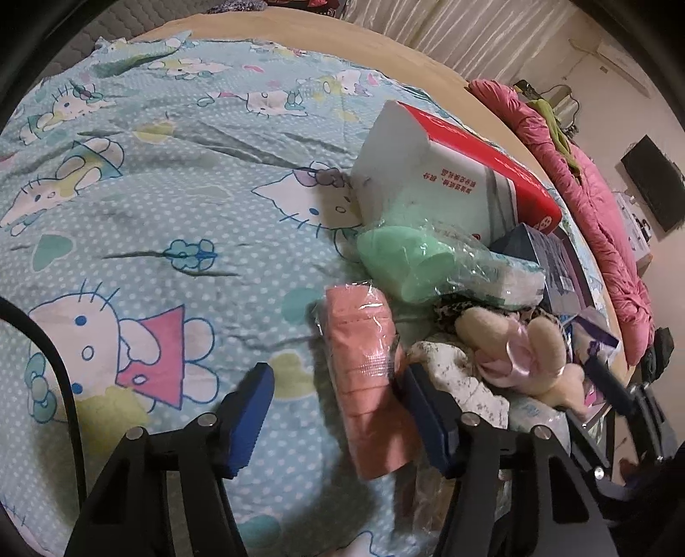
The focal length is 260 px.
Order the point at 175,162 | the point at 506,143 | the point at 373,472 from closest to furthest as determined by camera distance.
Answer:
the point at 373,472 → the point at 175,162 → the point at 506,143

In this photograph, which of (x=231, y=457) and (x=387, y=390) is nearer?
(x=231, y=457)

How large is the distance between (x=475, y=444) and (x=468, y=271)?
0.09m

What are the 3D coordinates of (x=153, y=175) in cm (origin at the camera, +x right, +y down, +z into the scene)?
(-12.8, -8.6, 13.3)

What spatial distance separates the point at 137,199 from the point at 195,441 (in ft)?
0.46

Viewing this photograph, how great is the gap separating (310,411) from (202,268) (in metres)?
0.09

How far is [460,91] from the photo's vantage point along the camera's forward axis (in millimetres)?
668

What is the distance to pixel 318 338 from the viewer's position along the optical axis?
0.13 meters

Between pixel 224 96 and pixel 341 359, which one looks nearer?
pixel 341 359

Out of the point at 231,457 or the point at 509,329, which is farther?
the point at 509,329

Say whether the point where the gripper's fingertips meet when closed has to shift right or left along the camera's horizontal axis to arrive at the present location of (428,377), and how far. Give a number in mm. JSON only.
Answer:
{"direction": "right", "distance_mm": 37}

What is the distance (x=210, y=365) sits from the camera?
4.13 inches

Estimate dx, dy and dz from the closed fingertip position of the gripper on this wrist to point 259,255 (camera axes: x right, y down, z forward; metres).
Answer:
(-0.042, -0.058, 0.003)

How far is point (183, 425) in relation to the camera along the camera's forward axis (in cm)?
8.9

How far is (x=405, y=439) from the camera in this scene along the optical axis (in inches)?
4.33

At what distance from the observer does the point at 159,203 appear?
0.396 ft

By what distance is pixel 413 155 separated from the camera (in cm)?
12.4

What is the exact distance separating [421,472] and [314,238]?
142mm

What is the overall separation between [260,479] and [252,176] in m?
0.18

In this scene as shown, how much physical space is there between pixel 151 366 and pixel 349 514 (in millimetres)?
115

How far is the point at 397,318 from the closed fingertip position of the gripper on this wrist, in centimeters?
4.8

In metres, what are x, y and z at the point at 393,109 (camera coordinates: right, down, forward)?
(0.035, -0.126, 0.138)

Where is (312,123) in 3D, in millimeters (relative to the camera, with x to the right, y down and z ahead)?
(-27, -172, 214)

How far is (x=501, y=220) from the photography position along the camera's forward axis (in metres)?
0.17

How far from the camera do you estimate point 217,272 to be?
0.394 ft

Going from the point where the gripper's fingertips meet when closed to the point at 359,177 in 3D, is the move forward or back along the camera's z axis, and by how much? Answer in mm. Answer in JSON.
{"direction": "forward", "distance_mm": 56}

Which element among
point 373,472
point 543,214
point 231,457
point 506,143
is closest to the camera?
point 231,457
